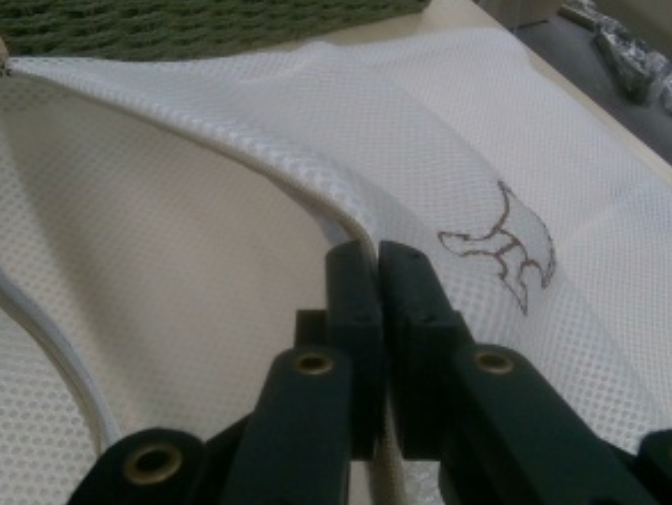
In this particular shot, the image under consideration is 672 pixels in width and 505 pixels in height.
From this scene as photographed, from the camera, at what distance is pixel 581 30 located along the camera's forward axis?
196.6 centimetres

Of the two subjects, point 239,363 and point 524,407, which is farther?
point 239,363

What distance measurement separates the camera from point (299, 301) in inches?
9.30

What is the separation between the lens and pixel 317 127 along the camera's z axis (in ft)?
1.001

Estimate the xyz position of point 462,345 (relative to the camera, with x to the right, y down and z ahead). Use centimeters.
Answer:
(1.9, 1.4, 7.6)

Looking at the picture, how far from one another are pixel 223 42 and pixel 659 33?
1.382 m

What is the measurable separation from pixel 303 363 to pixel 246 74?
28.8 cm

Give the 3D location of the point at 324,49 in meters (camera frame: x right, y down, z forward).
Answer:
(-0.008, -0.144, 0.352)

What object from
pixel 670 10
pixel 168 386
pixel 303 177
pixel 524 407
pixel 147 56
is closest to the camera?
pixel 524 407

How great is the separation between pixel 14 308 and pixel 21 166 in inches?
2.43

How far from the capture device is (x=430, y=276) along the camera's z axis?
0.093 meters

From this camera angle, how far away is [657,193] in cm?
37.4

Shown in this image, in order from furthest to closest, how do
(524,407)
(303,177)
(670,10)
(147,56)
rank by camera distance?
(670,10) > (147,56) > (303,177) > (524,407)

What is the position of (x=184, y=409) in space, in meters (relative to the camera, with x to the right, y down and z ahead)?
(-0.061, 0.063, 0.198)

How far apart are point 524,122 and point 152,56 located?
0.876 feet

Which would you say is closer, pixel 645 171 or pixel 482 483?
pixel 482 483

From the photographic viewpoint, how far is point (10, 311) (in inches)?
7.66

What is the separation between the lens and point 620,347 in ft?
0.933

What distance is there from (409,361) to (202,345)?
0.155 metres

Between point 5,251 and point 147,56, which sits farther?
point 147,56

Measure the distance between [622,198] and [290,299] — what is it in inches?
10.49

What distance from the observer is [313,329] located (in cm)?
9.0

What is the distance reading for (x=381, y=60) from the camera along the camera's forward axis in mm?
372
